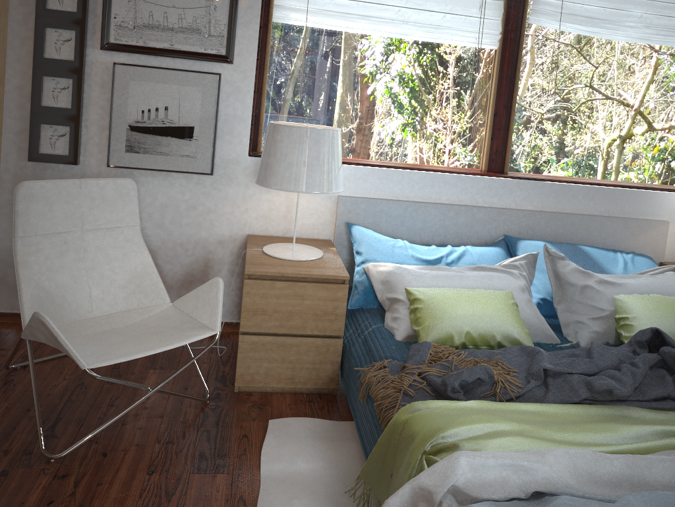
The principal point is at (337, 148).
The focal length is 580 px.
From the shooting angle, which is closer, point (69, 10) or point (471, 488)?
point (471, 488)

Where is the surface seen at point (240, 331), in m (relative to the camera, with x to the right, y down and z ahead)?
(-0.39, 0.74, 2.34)

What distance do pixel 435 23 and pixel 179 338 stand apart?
6.53ft

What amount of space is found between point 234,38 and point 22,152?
3.77 feet

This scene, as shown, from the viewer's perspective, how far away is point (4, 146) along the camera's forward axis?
2730mm

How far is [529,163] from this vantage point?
325 centimetres

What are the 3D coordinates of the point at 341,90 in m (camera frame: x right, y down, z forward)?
(0.02, -0.31, 3.07)

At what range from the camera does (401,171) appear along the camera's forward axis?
301cm

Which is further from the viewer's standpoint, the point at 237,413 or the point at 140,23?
the point at 140,23

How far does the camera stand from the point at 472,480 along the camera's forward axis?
52.9 inches

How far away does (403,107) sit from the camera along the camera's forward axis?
10.2 ft

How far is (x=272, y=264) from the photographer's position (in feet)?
7.95

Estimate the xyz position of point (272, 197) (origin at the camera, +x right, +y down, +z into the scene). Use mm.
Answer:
(-330, 244, 2926)

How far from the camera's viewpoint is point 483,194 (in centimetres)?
308

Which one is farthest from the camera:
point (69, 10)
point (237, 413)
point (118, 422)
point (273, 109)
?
point (273, 109)

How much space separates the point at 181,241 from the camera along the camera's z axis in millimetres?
2883

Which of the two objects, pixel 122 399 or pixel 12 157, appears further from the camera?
pixel 12 157

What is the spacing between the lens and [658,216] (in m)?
3.23

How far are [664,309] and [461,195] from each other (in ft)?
3.46

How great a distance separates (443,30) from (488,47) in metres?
0.28

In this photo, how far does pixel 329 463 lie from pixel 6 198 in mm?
1944

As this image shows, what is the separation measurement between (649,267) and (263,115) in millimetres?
2164

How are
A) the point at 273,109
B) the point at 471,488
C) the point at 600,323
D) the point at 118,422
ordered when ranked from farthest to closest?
the point at 273,109 > the point at 600,323 > the point at 118,422 > the point at 471,488
